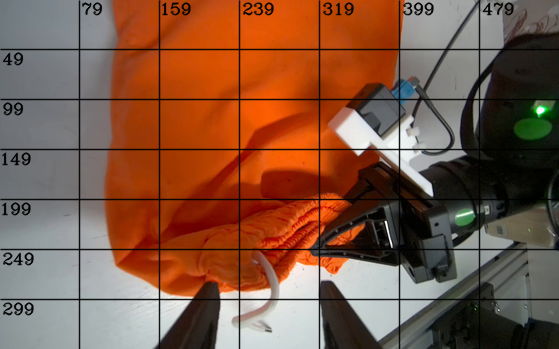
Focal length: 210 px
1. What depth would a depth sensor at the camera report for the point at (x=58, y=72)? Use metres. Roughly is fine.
It's 0.14m away.
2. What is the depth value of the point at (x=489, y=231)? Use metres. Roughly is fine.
Approximately 0.44m.
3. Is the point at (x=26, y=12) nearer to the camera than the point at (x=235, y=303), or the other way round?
The point at (x=26, y=12) is in front.
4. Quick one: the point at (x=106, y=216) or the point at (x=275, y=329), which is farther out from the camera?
The point at (x=275, y=329) sits farther back.
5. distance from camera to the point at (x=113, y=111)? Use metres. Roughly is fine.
I'd say 0.15m.
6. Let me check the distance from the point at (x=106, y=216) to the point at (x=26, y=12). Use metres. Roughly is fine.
They're about 0.14m apart.
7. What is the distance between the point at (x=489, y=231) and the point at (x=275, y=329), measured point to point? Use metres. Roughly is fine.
It comes to 0.48m.
